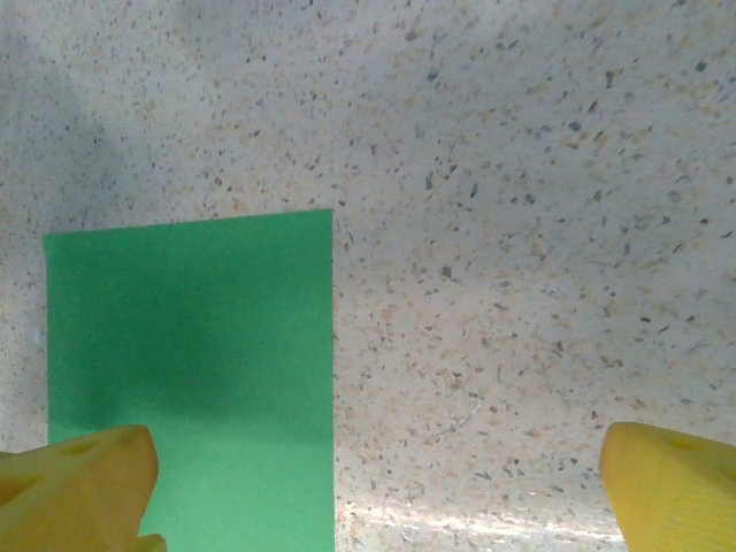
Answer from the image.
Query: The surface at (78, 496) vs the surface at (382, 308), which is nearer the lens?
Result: The surface at (78, 496)
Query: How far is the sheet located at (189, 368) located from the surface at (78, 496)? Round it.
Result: 14 cm
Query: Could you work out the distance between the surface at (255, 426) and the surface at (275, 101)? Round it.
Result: 14 cm
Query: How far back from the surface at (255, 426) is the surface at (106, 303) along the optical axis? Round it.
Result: 4 cm
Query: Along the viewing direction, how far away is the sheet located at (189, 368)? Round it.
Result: 21 cm
